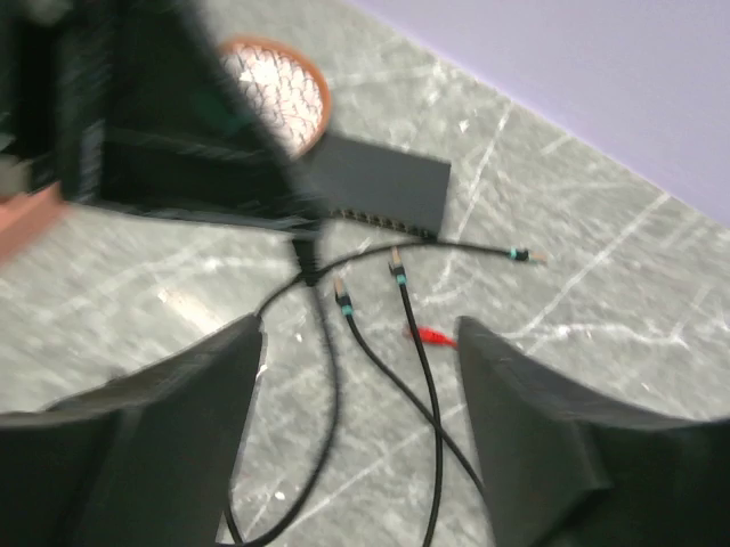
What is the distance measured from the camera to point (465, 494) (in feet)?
1.33

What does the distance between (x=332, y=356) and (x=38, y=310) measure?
0.939 ft

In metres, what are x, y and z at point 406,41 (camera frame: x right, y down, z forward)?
(0.049, -0.337, 0.655)

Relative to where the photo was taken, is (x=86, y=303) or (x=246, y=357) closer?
(x=246, y=357)

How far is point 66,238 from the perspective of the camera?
461 mm

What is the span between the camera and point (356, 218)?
0.50 m

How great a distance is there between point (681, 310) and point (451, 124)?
1.184ft

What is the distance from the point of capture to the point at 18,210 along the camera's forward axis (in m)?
0.43

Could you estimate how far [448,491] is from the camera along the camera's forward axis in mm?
405

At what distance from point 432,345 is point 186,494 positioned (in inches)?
15.23

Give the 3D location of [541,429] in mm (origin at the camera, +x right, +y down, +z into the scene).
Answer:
(26, 25, 70)

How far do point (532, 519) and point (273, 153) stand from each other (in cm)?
13.2

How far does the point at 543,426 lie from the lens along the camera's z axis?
6.9 centimetres

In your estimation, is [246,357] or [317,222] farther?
[317,222]

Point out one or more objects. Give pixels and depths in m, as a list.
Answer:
- round patterned dish (280, 86): 0.568 m
- switch (382, 188): 0.508 m

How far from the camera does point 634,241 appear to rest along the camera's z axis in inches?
21.83

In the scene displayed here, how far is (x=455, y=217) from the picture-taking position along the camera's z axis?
1.752 feet

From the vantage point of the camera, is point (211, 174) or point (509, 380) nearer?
point (509, 380)
